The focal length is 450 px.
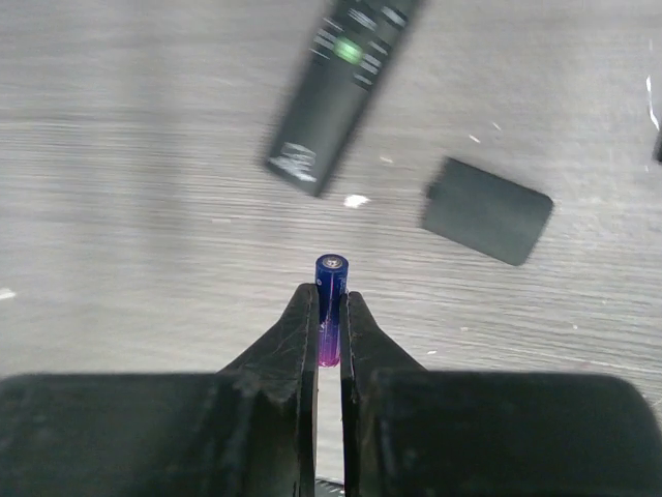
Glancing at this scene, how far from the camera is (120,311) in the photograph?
306 millimetres

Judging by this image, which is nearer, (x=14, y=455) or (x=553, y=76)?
(x=14, y=455)

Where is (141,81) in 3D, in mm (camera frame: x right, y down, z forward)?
(-108, -95, 256)

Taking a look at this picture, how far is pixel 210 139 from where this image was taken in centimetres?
25.5

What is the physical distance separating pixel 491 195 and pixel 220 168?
0.149 metres

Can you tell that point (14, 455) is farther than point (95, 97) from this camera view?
No

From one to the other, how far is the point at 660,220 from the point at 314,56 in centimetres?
18.1

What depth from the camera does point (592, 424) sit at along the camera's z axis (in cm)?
3.2

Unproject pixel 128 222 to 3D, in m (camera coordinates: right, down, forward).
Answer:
(-0.128, -0.017, 0.285)

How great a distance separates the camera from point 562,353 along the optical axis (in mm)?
235

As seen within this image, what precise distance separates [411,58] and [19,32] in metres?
0.234

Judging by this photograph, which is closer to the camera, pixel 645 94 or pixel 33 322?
pixel 645 94

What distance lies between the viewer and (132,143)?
269mm

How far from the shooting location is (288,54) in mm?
231

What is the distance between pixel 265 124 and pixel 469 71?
0.108 m

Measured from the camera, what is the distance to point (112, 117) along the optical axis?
10.52 inches

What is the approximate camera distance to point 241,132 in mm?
249
